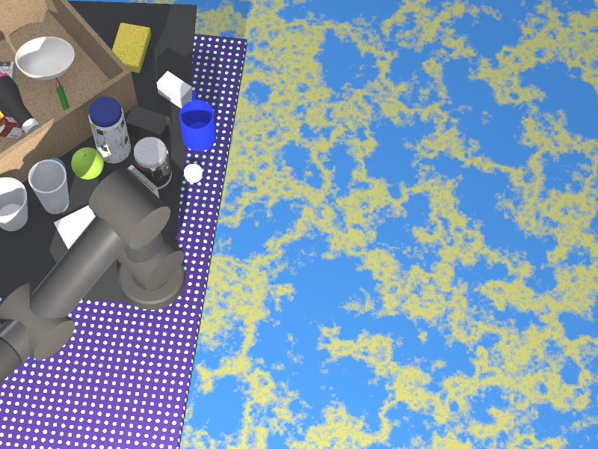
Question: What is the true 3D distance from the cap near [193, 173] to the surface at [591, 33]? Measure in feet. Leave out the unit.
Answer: 4.6

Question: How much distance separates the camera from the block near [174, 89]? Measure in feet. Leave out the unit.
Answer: 9.0

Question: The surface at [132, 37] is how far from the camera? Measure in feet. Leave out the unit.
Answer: 9.2

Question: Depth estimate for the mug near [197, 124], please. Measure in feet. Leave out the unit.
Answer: 9.1

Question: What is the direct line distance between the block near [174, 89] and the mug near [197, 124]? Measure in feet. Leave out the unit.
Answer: 0.3

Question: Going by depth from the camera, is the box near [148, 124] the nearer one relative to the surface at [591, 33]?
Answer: Yes.

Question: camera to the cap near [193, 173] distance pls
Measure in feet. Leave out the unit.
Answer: 8.9

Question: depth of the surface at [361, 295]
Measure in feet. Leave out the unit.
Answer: 11.0

